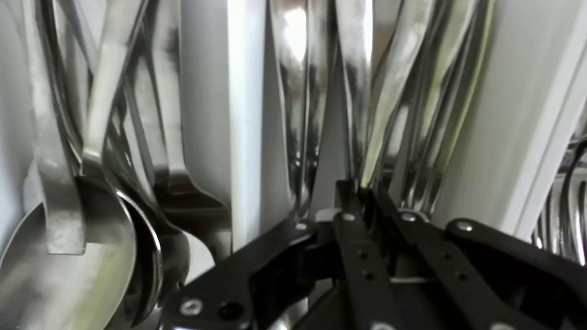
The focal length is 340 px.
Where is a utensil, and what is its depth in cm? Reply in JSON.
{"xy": [408, 16], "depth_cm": 13.5}
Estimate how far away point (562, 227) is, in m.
0.179
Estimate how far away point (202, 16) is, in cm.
14.7
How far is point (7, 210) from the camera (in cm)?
16.1
